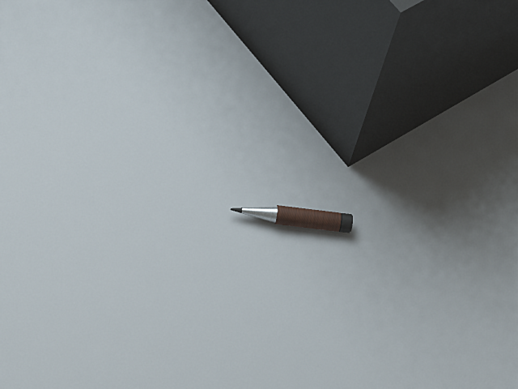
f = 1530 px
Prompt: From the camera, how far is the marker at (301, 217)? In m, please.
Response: 1.29 metres

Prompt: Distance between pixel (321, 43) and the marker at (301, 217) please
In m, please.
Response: 0.15 metres

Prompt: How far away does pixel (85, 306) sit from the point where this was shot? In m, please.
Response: 1.23 metres

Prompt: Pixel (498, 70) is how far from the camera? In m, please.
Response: 1.39 metres

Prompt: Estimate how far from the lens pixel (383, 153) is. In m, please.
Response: 1.35 metres

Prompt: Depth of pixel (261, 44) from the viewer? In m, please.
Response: 1.36 metres

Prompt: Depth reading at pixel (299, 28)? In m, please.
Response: 1.29 metres

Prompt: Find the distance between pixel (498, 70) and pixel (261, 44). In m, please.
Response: 0.22 metres

